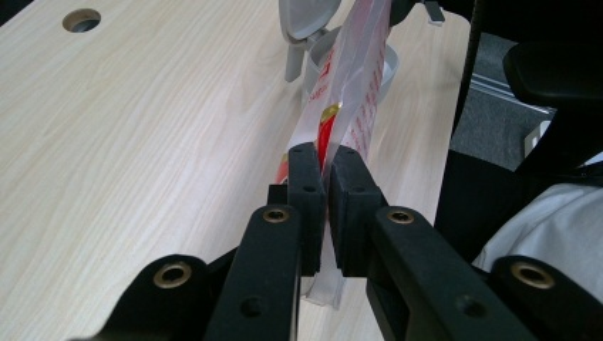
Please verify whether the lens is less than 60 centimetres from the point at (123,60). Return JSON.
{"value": true}
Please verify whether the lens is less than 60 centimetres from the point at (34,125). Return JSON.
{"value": true}
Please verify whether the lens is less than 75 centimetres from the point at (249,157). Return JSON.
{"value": true}
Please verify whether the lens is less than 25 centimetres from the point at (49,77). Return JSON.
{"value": false}
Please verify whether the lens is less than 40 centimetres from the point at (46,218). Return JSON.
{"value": true}
